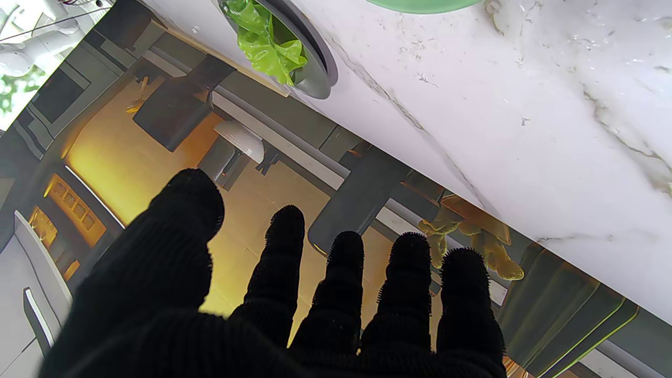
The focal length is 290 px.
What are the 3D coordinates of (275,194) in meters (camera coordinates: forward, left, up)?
(0.580, 0.100, 0.003)

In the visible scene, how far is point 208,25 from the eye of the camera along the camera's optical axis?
0.59m

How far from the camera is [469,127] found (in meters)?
0.27

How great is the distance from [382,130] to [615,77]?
296 millimetres

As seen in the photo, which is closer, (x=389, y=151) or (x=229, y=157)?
(x=389, y=151)

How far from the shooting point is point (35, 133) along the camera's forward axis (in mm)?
865

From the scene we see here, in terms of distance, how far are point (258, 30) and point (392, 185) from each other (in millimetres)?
316

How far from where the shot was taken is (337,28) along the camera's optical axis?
0.905 feet

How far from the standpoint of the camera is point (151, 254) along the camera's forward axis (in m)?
0.06

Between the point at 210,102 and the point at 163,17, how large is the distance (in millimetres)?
385

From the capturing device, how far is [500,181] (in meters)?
0.32

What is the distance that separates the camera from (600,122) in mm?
170

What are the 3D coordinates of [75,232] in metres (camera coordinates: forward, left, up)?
(0.713, 0.627, -0.092)

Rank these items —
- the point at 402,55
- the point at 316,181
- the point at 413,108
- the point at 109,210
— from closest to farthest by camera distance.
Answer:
the point at 402,55 < the point at 413,108 < the point at 316,181 < the point at 109,210

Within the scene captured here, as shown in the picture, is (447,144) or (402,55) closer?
(402,55)

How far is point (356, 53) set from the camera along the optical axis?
0.956ft

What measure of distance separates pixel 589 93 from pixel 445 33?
0.301 feet

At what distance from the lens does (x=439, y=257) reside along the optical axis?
0.46m

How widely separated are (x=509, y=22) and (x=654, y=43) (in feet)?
0.20

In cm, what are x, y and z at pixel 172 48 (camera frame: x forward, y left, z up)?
(78.9, 42.1, 40.8)

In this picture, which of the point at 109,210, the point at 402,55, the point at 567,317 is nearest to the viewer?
the point at 402,55

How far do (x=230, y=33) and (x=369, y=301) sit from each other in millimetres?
550

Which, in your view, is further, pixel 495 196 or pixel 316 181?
pixel 316 181
